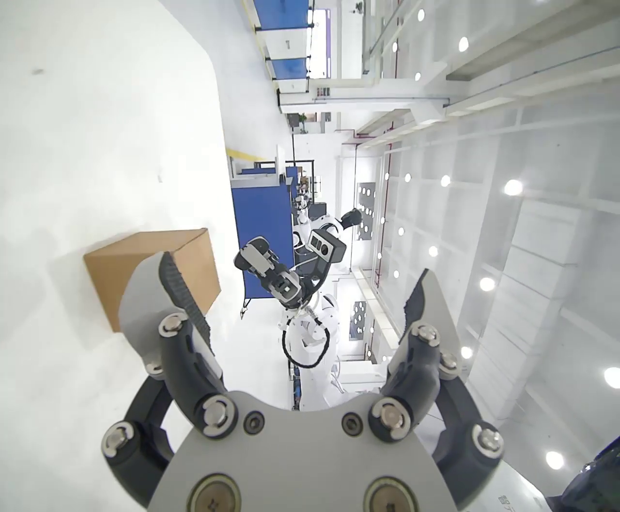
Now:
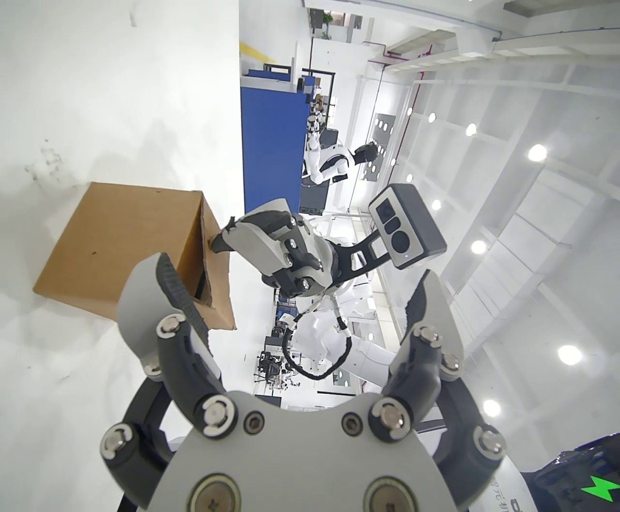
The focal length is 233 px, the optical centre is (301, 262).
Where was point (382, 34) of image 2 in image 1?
[349, 121]
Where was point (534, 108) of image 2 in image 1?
[496, 151]
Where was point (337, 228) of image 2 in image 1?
[343, 288]
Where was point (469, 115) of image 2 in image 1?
[440, 169]
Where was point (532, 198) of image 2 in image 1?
[522, 228]
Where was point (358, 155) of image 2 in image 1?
[345, 221]
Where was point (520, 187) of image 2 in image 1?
[508, 220]
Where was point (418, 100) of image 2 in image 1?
[392, 166]
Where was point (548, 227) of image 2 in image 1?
[548, 251]
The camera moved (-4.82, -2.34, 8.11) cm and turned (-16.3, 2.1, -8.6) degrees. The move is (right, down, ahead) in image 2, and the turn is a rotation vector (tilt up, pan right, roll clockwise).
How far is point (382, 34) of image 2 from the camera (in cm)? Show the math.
Match in image 1: (349, 121)
Lens distortion: too large to triangulate
Estimated depth ~ 540.5 cm
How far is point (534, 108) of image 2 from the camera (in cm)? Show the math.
Match in image 1: (496, 151)
Lens distortion: too large to triangulate
Estimated depth ~ 353.8 cm
